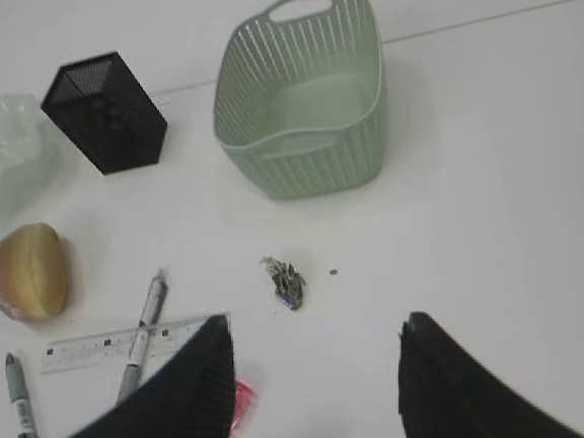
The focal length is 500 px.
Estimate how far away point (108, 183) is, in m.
0.575
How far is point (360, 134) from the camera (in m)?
0.402
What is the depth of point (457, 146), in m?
0.468
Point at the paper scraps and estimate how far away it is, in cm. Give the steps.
Pixel: (284, 283)
Edges: (278, 260), (298, 308)
Size in pixels = √((298 − 278)² + (308 − 260)²) = 52 px
Actual size ≈ 4.4 cm
Distance = focal length × actual size ÷ size in pixels = 500 × 4.4 ÷ 52 = 42.3 cm
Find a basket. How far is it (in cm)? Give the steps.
Pixel: (316, 163)
Edges: (215, 99), (385, 99)
Size in pixels = 385 − 215 = 170 px
Actual size ≈ 15.5 cm
Distance = focal length × actual size ÷ size in pixels = 500 × 15.5 ÷ 170 = 45.6 cm
